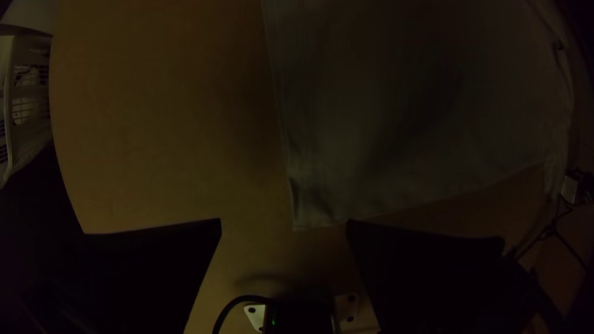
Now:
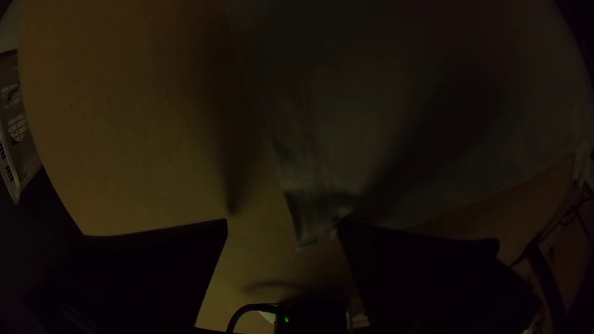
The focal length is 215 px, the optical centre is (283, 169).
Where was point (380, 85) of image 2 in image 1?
[361, 105]
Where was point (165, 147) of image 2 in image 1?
[200, 135]
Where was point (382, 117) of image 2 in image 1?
[362, 127]
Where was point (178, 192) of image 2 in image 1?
[200, 175]
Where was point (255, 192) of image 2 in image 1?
[267, 178]
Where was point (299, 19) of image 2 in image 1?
[314, 59]
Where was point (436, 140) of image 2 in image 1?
[402, 146]
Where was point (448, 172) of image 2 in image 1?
[413, 173]
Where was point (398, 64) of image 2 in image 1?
[374, 92]
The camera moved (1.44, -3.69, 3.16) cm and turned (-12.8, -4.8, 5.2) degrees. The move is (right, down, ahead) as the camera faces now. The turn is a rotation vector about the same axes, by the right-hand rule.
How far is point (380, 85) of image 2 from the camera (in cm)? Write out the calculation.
Same point in image 1: (361, 105)
Lens distortion: too large to triangulate
Depth ≈ 7.7 cm
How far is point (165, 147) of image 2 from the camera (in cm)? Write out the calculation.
Same point in image 1: (200, 135)
Lens distortion: too large to triangulate
Depth ≈ 10.0 cm
